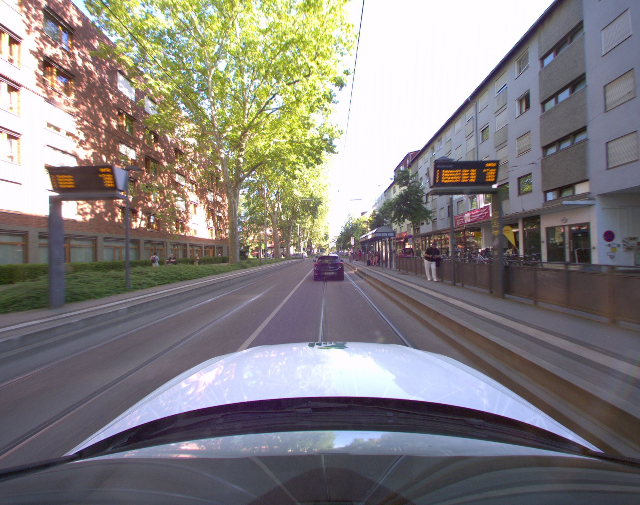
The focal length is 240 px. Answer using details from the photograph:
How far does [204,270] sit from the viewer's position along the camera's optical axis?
47.1 feet

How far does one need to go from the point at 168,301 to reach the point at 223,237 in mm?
39835

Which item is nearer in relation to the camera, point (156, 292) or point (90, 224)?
point (156, 292)

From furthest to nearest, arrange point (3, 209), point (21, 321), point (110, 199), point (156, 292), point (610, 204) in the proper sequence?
point (3, 209) > point (610, 204) > point (156, 292) > point (110, 199) > point (21, 321)

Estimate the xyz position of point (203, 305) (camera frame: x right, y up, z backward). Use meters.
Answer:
(-3.73, -1.67, -7.40)

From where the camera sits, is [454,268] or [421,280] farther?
[421,280]

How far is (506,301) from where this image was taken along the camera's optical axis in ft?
18.4

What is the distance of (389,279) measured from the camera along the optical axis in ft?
33.2

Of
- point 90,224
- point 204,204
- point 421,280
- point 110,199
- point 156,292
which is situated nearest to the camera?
point 110,199

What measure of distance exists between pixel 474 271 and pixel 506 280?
1317 millimetres

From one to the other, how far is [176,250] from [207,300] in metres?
26.8

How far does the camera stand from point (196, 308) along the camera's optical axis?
23.2 feet

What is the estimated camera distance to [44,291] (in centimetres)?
662

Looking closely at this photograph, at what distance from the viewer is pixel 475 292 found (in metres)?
6.90

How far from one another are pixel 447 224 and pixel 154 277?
27.7 metres

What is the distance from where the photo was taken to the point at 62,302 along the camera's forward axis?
616cm

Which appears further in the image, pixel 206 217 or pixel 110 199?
pixel 206 217

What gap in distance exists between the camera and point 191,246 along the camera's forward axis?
34408 millimetres

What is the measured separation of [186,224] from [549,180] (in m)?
37.2

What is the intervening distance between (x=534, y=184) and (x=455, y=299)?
15.5m

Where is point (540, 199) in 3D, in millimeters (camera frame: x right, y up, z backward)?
(13800, 3255, -15276)

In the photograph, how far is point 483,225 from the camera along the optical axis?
68.6 ft

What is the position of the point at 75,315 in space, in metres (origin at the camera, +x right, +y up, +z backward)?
(-5.37, -1.37, -5.17)
